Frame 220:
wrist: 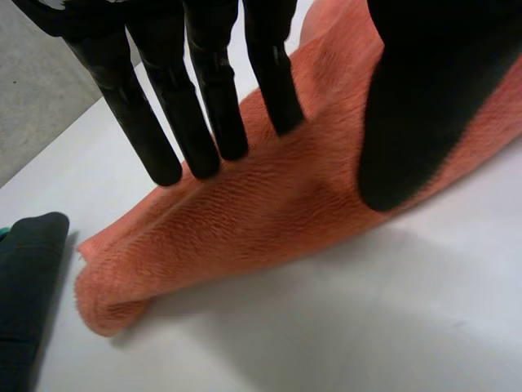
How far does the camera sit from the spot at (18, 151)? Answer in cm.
47.4 centimeters.
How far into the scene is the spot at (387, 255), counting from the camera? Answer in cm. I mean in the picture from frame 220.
13.7 centimeters.
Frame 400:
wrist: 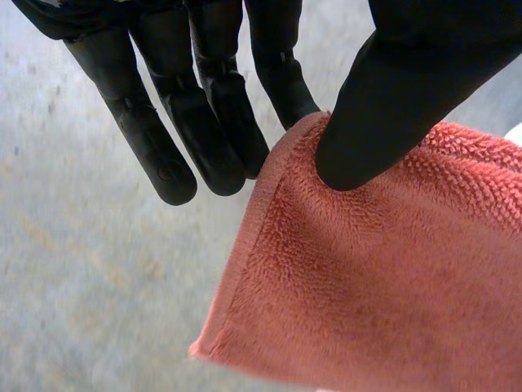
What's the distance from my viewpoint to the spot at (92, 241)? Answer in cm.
60.7 centimeters.
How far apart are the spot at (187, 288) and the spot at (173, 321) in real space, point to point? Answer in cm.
6.8 centimeters.
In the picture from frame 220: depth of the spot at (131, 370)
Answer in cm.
14.8 centimeters.
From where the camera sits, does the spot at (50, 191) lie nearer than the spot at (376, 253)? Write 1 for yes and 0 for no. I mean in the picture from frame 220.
0
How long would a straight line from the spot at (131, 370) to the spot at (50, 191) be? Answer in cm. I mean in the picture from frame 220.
28.0 centimeters.
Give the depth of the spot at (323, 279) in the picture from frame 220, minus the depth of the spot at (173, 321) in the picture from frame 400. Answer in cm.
-46.6 centimeters.
